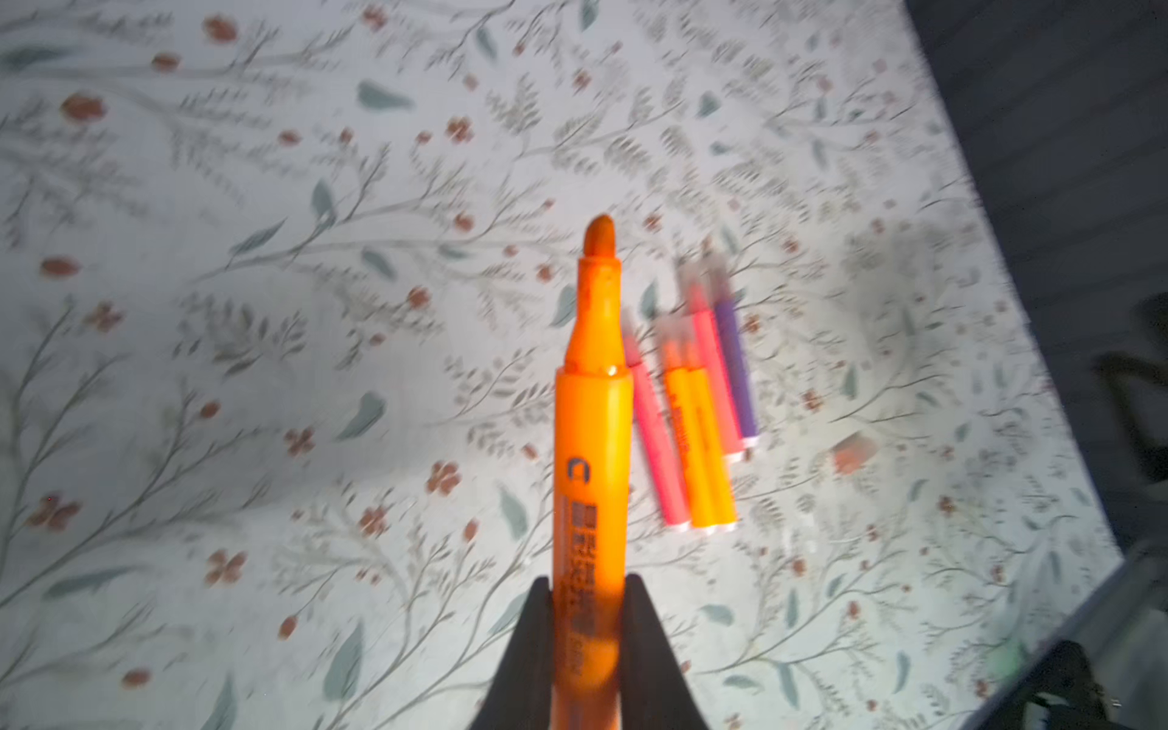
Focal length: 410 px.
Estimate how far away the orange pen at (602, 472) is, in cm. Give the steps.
Physical size ≈ 1.4 cm
Edges: (554, 471), (630, 473)
Size in pixels = sqrt((630 - 554)^2 + (473 - 471)^2) = 76 px
Depth = focal length * physical size / size in pixels = 410 * 1.4 / 76 = 7.6 cm
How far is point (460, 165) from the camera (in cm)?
25.5
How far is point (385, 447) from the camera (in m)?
0.208
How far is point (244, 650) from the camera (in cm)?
17.2
